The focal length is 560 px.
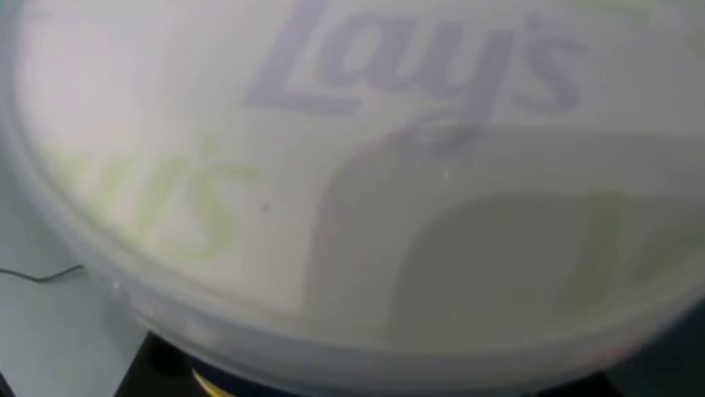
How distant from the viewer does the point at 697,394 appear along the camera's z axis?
0.282 meters

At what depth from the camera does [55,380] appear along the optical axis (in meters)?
1.142

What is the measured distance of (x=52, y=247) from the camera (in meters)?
1.288

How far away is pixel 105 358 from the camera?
1.166 meters

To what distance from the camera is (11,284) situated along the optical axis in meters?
1.242
